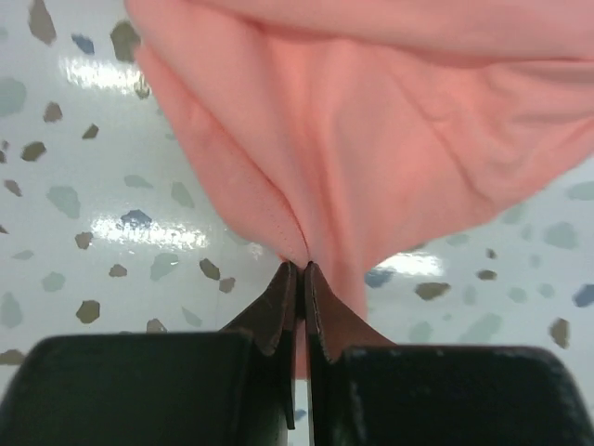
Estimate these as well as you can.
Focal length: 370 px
1. In terms of distance to the camera, which is greater: point (271,316) or point (277,38)?
point (277,38)
2. What's the depth of point (230,121) in this frame? In m, please.
0.158
3. depth check: point (342,119) beyond point (248,241)?
no
4. How big is the depth gap between point (164,282) and point (261,329)? In m, please.
0.120
5. Tell me the distance between point (164,282) and point (342,119). In m, please.
0.129
